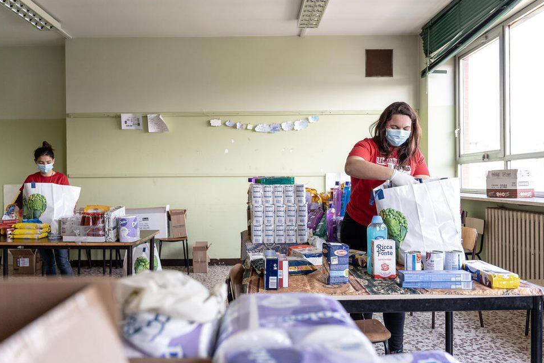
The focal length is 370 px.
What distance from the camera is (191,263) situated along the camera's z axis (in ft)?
16.9

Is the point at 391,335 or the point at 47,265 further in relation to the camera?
the point at 47,265

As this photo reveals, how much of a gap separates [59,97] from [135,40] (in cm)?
144

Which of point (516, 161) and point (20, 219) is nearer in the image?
point (20, 219)

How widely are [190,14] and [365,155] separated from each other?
10.8 ft

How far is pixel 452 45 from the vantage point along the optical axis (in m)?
4.28

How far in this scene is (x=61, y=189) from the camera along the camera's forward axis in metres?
3.04

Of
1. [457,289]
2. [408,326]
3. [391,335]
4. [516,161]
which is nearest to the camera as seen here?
[457,289]

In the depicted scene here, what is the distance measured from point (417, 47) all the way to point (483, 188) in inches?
82.8

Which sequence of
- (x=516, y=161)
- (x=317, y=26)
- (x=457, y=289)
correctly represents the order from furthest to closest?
(x=317, y=26)
(x=516, y=161)
(x=457, y=289)

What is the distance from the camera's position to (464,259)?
1.70 metres

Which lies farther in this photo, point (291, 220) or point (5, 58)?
point (5, 58)

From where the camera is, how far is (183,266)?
511 centimetres

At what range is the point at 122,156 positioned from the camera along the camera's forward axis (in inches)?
199

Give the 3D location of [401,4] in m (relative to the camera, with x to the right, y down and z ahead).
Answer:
(1.45, -1.99, 4.25)

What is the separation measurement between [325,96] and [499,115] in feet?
6.69

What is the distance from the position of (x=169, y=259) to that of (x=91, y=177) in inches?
61.3

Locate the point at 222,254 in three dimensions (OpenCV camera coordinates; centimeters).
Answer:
(-69, 101, 513)

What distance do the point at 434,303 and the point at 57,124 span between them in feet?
18.3

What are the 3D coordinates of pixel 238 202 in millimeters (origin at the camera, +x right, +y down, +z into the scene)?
(-470, 293, 5122)

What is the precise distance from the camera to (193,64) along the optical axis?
5088 millimetres

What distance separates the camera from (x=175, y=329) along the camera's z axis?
700 mm

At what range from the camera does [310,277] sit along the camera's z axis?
1.60 m
